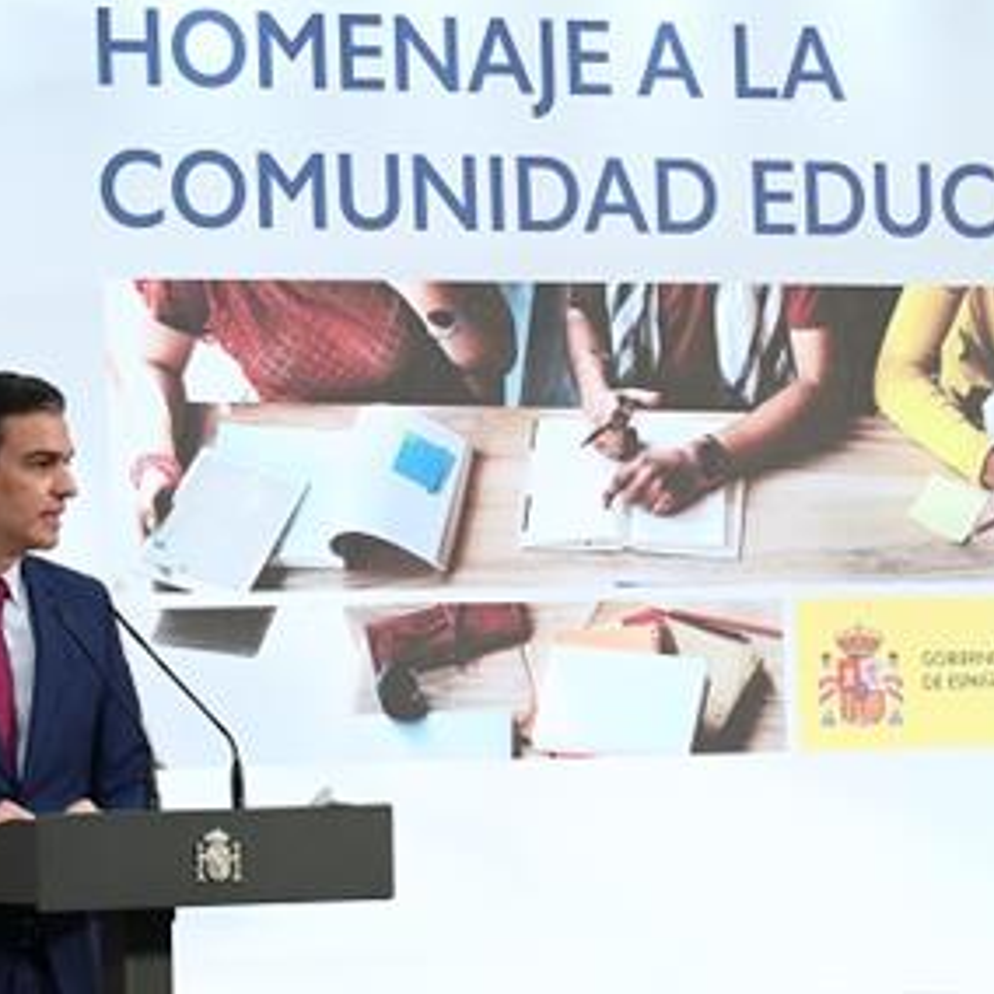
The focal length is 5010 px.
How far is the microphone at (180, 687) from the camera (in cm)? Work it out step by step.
Opposite edges: (116, 607), (242, 808)
Real span parallel to the image plane ≈ 24.9 cm
Apparent span = √((242 - 116)² + (808 - 607)²) = 237 px
Depth = focal length × real span / apparent span = 5010 × 24.9 / 237 = 526.4 cm
